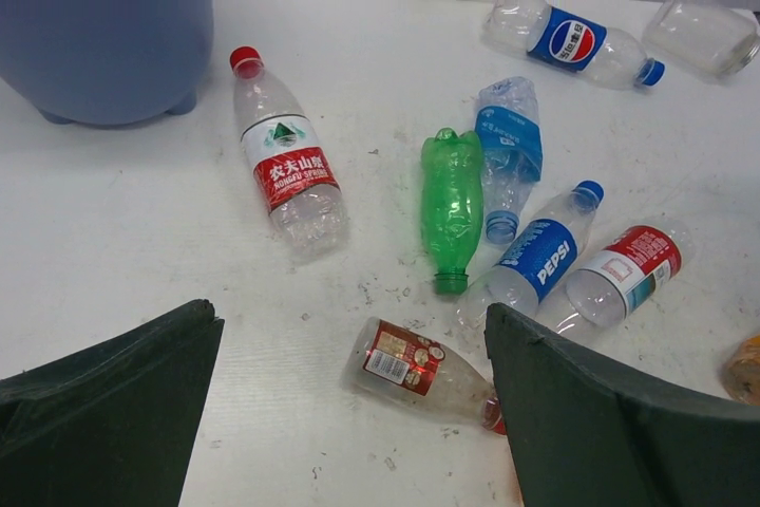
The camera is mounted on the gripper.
The horizontal direction the red cap seen at (244, 53) must move in the image to reach the green bottle is right.
In image terms, the vertical direction the green bottle must move to reach the red cap seen at (244, 53) is up.
